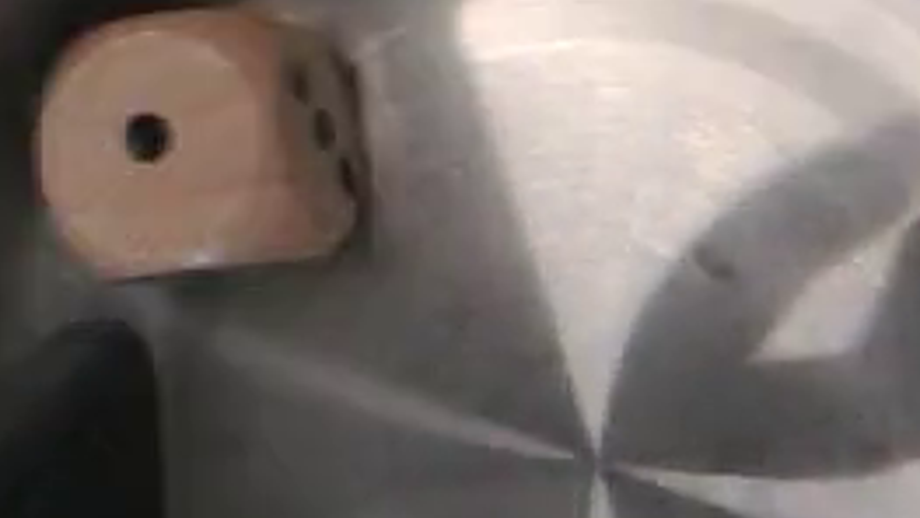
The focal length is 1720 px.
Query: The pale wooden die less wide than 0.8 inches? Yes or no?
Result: no
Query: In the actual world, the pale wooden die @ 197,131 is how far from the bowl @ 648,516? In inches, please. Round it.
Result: 3
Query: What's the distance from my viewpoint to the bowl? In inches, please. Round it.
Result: 8
